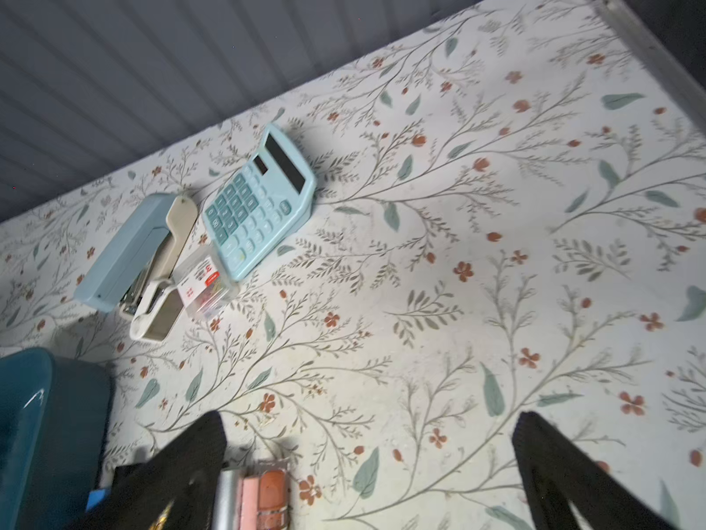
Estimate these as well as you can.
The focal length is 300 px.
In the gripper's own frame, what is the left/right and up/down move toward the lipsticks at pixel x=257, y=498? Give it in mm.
93 to the left, 174 down
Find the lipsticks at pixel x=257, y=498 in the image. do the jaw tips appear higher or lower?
higher
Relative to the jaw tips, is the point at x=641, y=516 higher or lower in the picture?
lower
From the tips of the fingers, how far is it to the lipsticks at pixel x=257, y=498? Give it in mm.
208
